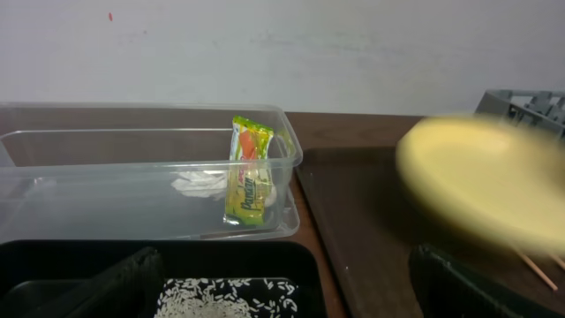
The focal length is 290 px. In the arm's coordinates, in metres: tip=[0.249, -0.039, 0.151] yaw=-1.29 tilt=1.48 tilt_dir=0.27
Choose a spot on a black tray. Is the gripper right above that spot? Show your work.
Black tray: at (46, 266)
Spot straight below the gripper: below the picture
Error right in the picture ≈ -0.187 m
Error up in the picture ≈ 0.094 m
Picture right, in the arm's axes = (cos(yaw), sin(yaw)) = (cos(-1.29), sin(-1.29)) = (0.277, -0.961)
Picture up, in the arm's axes = (-sin(yaw), cos(yaw)) = (0.961, 0.277)
Move = error right * picture right + error up * picture up = -0.187 * (0.277, -0.961) + 0.094 * (0.961, 0.277) = (0.039, 0.206) m
Goal = tip + move = (0.249, -0.039) + (0.039, 0.206) = (0.288, 0.167) m
Length of the move = sqrt(0.039^2 + 0.206^2) = 0.210 m
Lined up (within 0.02 m)? 0.210 >= 0.02, so no
